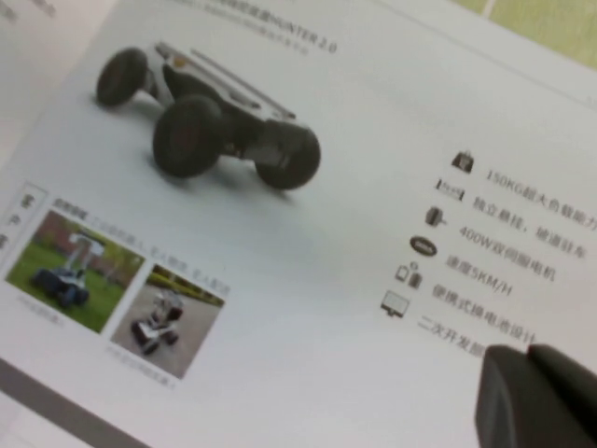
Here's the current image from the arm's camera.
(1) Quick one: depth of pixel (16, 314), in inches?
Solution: Approximately 6.5 inches.
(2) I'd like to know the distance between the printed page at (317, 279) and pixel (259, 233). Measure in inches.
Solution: Approximately 0.9 inches.
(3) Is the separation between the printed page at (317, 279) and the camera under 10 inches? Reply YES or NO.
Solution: YES.
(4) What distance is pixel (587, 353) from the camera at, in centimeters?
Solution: Approximately 16.9 centimeters.
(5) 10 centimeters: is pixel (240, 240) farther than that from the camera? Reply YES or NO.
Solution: YES.
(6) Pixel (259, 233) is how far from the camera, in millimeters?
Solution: Approximately 176 millimeters.
